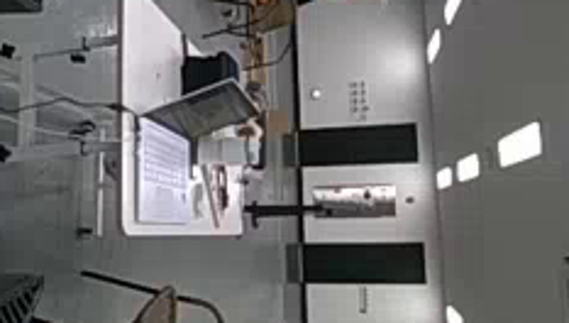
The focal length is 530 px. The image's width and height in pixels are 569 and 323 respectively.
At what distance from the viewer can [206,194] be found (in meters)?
1.689

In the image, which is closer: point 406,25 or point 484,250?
point 484,250

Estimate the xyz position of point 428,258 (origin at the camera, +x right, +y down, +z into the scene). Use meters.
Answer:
(2.566, 1.739, 9.992)

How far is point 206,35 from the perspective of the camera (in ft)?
14.342

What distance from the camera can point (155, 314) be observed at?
1.930 meters

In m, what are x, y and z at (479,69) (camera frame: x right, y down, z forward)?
(2.311, -1.102, 6.567)

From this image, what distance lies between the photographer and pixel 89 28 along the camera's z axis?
2428mm

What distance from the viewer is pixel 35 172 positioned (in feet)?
6.343

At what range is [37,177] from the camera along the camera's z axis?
194.4 cm

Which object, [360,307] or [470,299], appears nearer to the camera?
[470,299]

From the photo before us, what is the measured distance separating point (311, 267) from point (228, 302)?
5.403 m

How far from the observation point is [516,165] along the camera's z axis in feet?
17.864

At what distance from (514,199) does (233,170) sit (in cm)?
431.2

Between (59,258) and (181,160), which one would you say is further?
(59,258)

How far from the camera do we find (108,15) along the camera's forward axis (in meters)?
2.629

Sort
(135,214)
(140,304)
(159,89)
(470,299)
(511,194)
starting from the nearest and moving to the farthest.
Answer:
(135,214)
(159,89)
(140,304)
(511,194)
(470,299)

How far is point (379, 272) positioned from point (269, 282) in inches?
127.62

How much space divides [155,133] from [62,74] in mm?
1151

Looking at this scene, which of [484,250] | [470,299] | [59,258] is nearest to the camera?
[59,258]

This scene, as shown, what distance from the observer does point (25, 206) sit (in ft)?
6.136

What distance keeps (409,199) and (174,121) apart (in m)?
9.220

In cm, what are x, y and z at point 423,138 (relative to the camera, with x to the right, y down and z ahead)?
(252.3, -43.6, 1007.2)

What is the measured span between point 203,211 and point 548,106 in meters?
3.775
